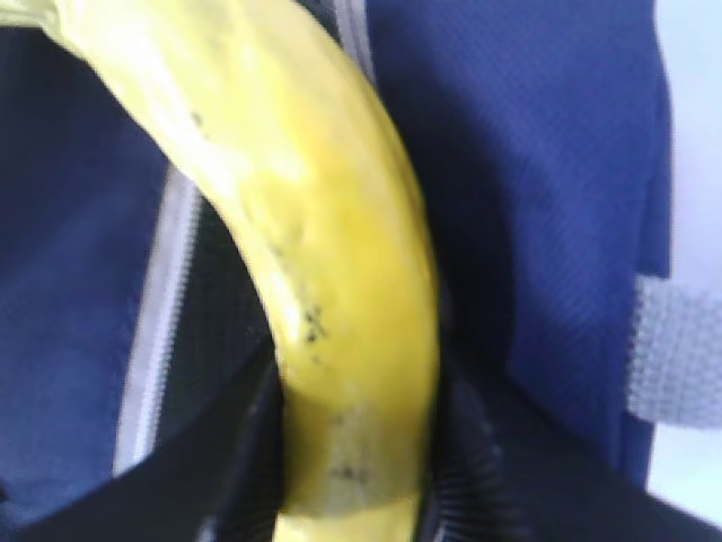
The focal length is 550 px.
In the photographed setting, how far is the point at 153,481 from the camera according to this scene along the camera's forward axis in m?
0.067

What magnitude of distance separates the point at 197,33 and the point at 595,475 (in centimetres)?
7.9

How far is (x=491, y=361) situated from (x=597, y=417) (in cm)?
1.9

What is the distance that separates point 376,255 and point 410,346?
16 mm

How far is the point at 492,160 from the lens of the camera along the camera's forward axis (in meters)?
0.098

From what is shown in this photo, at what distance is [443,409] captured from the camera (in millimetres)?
98

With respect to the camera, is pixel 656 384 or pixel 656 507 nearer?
pixel 656 507

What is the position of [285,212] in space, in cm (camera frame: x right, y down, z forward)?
(-1.2, -0.6, 8.3)

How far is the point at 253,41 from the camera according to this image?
8.0 cm

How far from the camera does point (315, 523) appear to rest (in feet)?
0.303

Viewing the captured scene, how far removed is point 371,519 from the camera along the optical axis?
3.64 inches

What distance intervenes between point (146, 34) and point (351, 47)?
0.044 metres

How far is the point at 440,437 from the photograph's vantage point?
0.099 metres

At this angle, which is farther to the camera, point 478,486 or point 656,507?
point 478,486

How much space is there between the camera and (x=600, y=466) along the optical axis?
71mm

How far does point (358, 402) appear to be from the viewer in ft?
0.287

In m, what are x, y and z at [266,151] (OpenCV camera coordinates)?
(-0.014, -0.014, 0.081)

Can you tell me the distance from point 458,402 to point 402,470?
0.048 feet

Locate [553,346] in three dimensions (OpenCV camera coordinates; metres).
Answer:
(0.033, 0.016, 0.095)

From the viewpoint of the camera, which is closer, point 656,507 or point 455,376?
point 656,507

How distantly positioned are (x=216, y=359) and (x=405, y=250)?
5.9 cm
